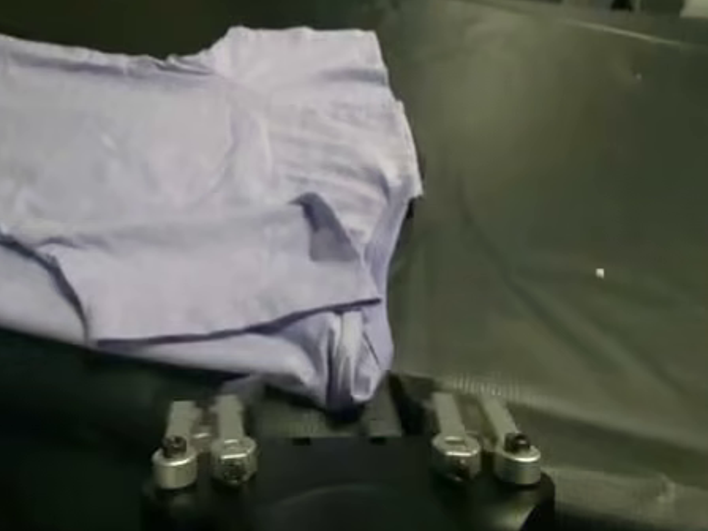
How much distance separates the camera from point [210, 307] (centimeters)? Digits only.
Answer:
28.5
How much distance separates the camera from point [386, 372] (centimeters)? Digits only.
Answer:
27.8
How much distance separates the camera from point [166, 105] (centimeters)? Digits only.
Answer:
42.8
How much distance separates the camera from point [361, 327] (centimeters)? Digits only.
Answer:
27.9
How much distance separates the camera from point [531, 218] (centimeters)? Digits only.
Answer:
37.2
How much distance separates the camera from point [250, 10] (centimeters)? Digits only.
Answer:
57.7
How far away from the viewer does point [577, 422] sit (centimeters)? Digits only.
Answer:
27.1
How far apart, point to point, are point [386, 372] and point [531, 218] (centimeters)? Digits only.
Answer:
16.6
